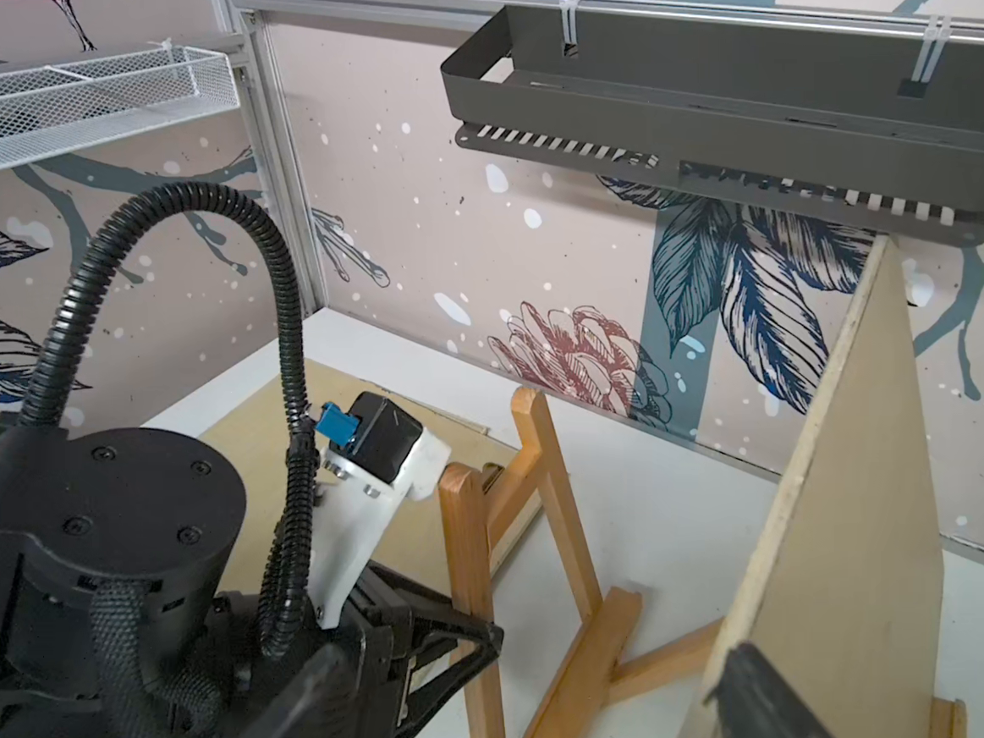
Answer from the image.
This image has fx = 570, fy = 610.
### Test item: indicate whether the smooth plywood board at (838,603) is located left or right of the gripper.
Right, no doubt.

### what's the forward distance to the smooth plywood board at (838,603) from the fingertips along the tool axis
Close to 4.2 inches.

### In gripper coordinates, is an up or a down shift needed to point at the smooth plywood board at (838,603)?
Move down.

